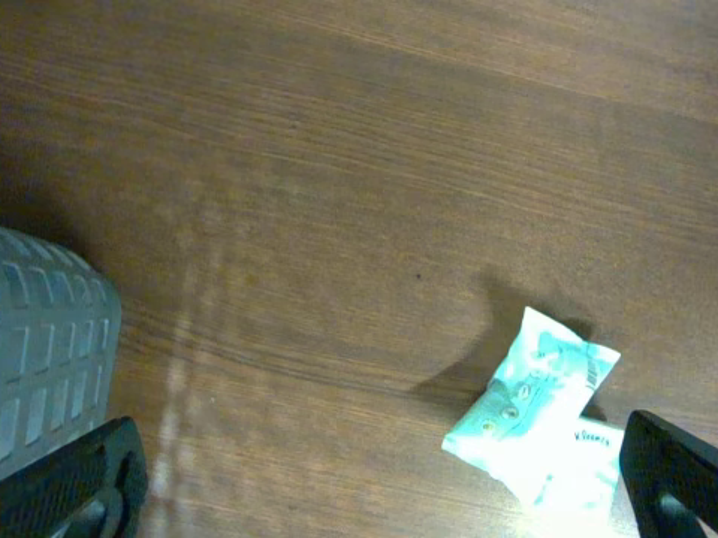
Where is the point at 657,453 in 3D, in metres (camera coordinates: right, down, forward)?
(0.050, 0.031, 0.078)

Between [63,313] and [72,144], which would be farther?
[72,144]

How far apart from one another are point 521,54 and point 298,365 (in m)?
0.31

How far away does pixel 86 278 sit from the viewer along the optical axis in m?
0.32

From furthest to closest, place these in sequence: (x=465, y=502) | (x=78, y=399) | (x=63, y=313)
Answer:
1. (x=465, y=502)
2. (x=78, y=399)
3. (x=63, y=313)

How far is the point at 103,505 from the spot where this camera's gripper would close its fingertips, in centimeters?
5.1

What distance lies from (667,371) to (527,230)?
16.0 cm

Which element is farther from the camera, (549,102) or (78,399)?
(549,102)

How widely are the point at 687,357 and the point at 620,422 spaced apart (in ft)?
0.25

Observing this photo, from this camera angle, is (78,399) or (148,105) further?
(148,105)

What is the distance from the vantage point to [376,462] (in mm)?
368

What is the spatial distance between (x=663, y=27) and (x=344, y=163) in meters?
0.29

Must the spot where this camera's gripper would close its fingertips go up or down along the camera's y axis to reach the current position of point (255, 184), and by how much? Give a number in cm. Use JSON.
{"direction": "up", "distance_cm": 9.9}

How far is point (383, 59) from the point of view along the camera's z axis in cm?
38.9

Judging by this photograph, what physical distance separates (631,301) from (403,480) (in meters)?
0.23

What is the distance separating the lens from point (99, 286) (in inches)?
13.26

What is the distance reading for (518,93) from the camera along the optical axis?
0.39 m

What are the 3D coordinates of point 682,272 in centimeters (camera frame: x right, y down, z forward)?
(26.3, 0.3, 37.7)

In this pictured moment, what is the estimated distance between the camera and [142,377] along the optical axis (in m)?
0.37

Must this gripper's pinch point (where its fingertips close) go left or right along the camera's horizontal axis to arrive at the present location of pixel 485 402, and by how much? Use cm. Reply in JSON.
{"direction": "right", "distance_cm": 8.7}

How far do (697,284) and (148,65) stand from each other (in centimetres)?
47.2

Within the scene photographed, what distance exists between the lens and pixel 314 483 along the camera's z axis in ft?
1.21

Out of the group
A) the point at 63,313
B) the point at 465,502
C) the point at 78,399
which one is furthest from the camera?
the point at 465,502

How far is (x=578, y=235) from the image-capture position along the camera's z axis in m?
0.38

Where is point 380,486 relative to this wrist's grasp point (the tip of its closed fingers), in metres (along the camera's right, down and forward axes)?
(0.012, 0.132, 0.272)

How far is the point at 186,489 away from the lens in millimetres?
368

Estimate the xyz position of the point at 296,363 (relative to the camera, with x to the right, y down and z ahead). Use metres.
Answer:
(-0.047, 0.072, 0.373)
